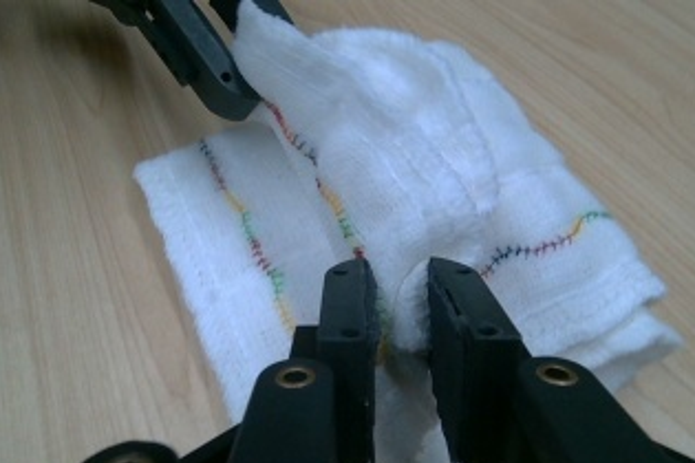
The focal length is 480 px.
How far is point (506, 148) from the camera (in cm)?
15.3
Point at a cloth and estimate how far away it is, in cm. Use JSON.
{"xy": [387, 164], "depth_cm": 10.8}
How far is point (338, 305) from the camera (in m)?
0.082
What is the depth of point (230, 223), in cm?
17.3
